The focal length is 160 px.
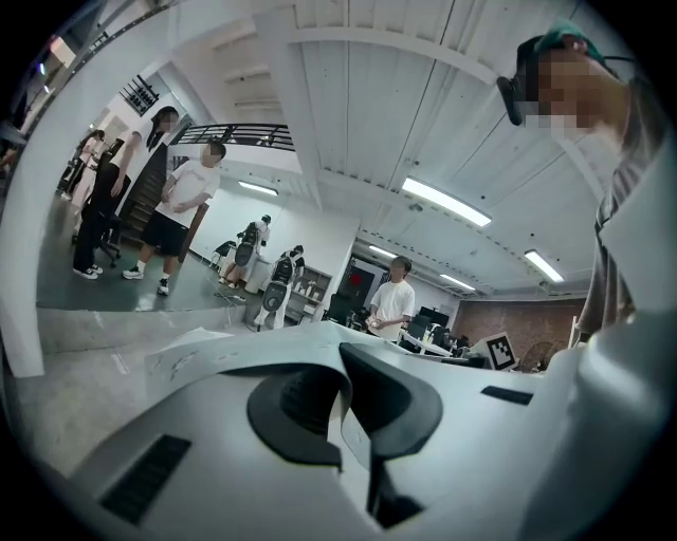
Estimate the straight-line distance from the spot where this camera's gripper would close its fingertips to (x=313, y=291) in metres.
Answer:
3.41

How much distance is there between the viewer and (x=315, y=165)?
2.40m

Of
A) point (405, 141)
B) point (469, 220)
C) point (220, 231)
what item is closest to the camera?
point (405, 141)

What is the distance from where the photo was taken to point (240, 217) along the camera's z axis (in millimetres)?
3879

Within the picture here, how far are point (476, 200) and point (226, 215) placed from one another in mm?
5610

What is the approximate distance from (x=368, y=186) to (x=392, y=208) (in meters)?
0.75

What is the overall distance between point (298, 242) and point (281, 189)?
1.61 m

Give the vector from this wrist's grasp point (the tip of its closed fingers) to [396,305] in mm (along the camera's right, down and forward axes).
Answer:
(629, 357, 1554)

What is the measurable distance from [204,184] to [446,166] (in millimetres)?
2796

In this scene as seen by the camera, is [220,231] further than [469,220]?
Yes

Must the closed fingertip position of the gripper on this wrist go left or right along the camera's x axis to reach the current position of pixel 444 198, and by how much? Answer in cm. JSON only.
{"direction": "right", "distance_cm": 123.7}

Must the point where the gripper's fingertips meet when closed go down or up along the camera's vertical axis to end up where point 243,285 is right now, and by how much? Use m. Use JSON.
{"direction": "down", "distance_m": 0.341}

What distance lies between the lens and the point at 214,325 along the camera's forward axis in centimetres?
163.3

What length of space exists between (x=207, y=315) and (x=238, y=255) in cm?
144.4

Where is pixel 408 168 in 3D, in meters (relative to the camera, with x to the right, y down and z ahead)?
(0.982, -1.388, 1.894)

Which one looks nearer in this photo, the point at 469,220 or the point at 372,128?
the point at 372,128

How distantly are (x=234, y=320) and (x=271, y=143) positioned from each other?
12.525ft

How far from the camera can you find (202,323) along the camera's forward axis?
1421mm

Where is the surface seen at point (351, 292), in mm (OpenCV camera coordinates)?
(559, 957, 6367)

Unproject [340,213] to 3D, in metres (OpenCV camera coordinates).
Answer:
(0.056, -1.371, 3.880)

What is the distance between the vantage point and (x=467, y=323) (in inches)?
188.45

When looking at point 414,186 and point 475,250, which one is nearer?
point 414,186

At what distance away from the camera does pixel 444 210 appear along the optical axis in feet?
7.75

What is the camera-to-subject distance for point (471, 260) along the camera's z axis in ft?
10.93

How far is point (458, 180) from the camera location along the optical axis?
165.9 cm

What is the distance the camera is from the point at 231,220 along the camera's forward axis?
3865 millimetres

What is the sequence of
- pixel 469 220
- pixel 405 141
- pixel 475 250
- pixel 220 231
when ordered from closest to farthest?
pixel 405 141 < pixel 469 220 < pixel 475 250 < pixel 220 231
